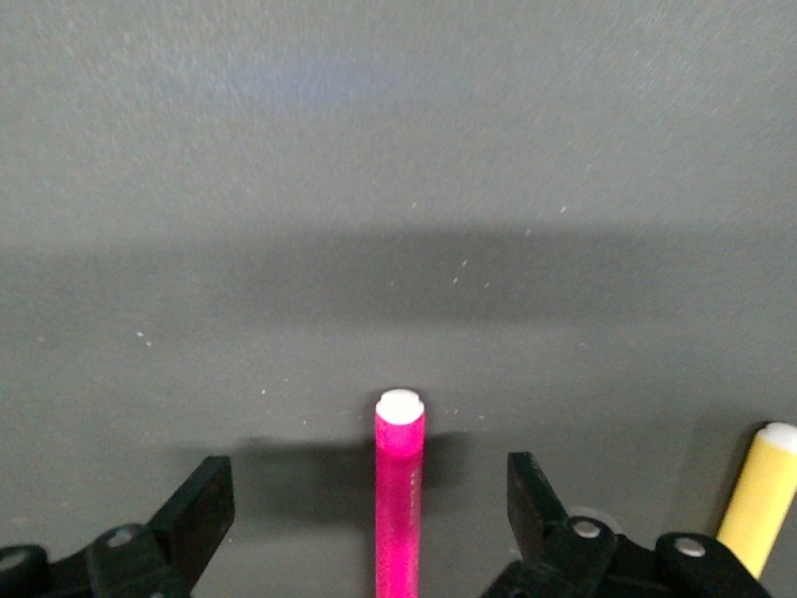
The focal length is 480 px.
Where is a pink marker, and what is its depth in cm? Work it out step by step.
Position in the image: (399, 498)
Edges: (375, 493), (421, 493)
Size in the image = 421 - 375 = 46 px
Actual size ≈ 1.5 cm
Depth = focal length · actual size / size in the image = 480 · 1.5 / 46 = 15.7 cm
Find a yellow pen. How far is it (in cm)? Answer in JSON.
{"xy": [762, 496], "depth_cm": 16.7}
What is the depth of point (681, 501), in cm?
18.3
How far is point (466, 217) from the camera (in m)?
0.145
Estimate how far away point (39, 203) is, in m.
0.135
